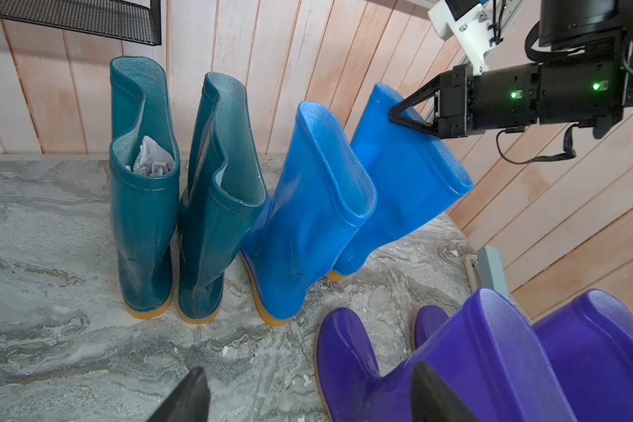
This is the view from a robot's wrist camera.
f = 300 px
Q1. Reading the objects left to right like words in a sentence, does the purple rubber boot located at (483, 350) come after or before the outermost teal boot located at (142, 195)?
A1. after

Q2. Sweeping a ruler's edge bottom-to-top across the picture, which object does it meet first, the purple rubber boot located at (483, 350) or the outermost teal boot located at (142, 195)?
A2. the purple rubber boot

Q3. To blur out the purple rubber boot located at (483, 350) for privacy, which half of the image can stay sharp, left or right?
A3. left

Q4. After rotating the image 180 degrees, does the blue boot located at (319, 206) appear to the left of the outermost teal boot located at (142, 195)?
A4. yes

